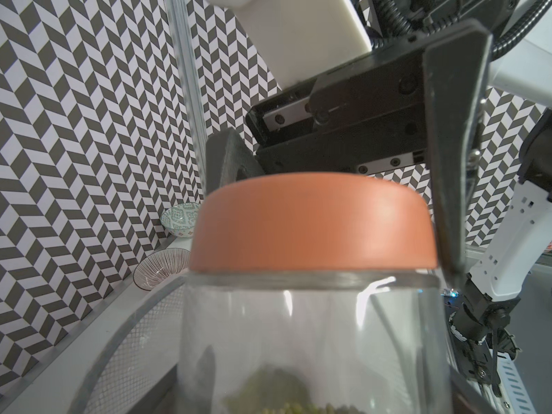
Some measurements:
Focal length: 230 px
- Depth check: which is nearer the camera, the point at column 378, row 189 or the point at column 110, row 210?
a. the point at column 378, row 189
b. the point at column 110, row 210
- a.
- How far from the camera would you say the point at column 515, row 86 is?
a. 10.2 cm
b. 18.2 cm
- b.
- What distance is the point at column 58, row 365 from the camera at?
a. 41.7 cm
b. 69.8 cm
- a.
